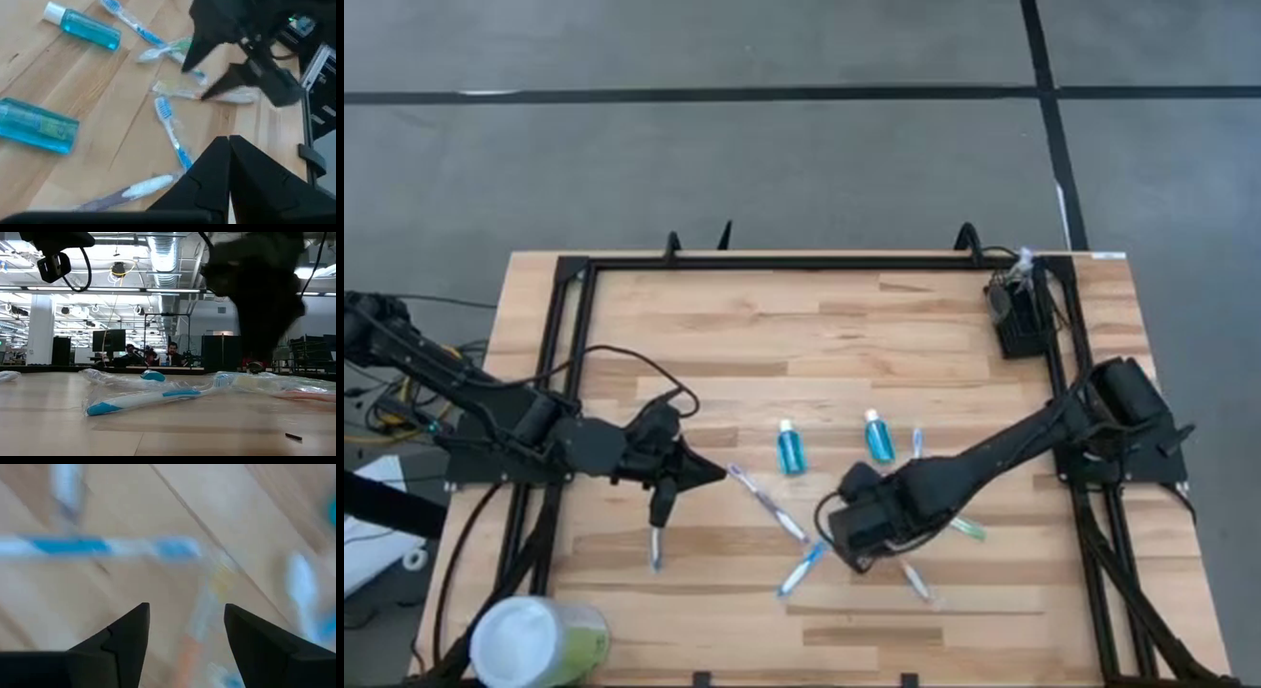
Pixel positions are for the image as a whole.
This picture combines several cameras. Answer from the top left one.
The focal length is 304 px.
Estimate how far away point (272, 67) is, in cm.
29.9
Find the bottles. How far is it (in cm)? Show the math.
Location: (33, 123)
Edge pixels: (13, 139), (24, 102)
Size in the image = sqrt((24 - 13)^2 + (139 - 102)^2) = 39 px
True size ≈ 3.3 cm
Distance = focal length * true size / size in the image = 304 * 3.3 / 39 = 25.7 cm
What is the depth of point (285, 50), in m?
0.684
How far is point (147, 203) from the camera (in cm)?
29.7
